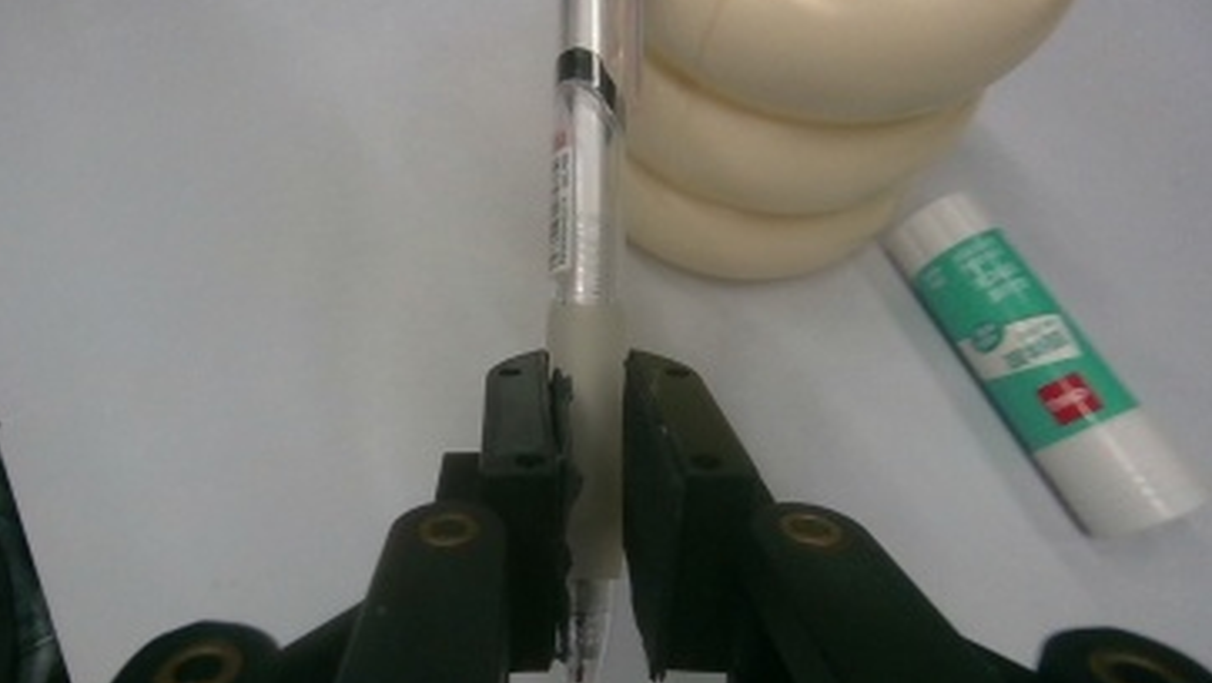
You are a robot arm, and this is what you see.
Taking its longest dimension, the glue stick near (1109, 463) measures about 9 cm.
